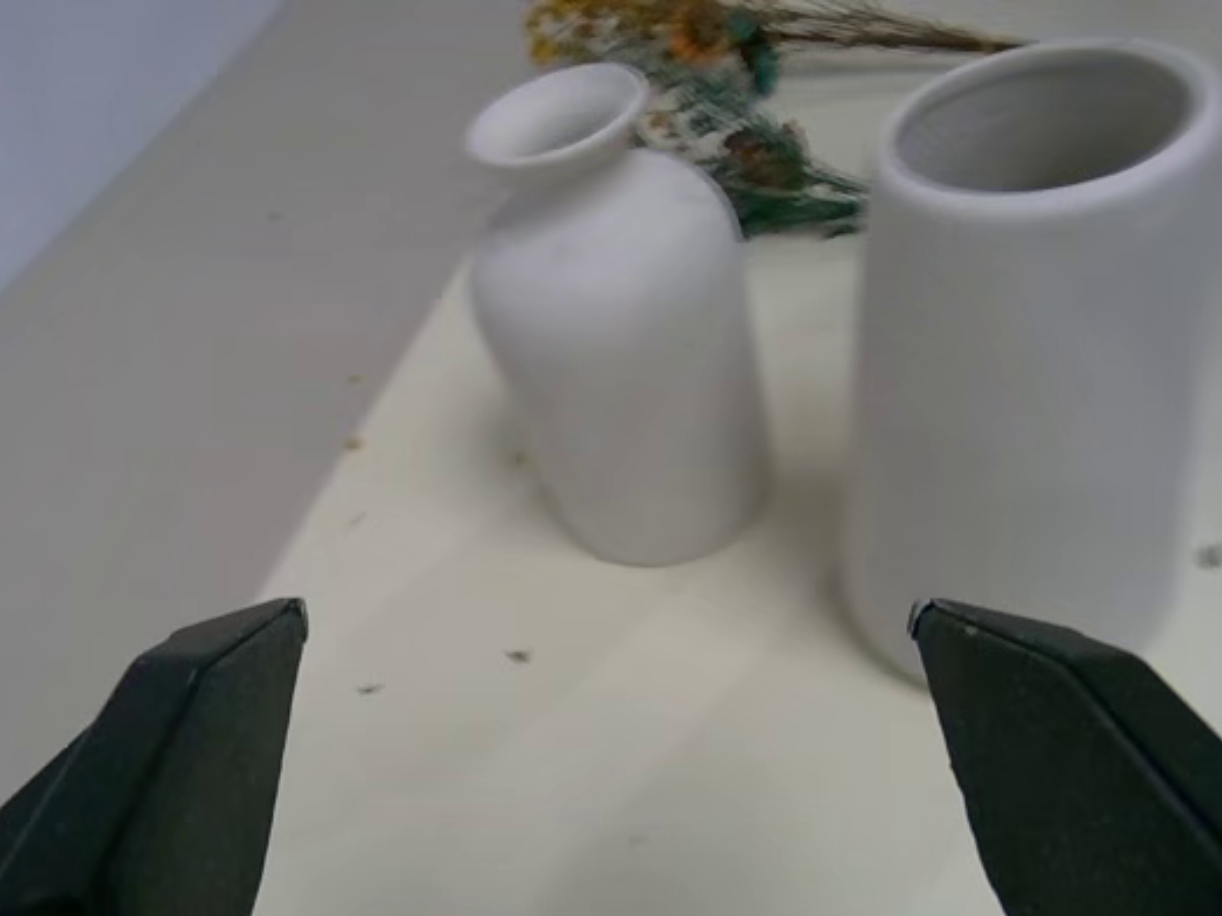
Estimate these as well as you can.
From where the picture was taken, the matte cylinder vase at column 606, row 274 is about 210 mm away.
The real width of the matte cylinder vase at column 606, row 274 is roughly 65 mm.
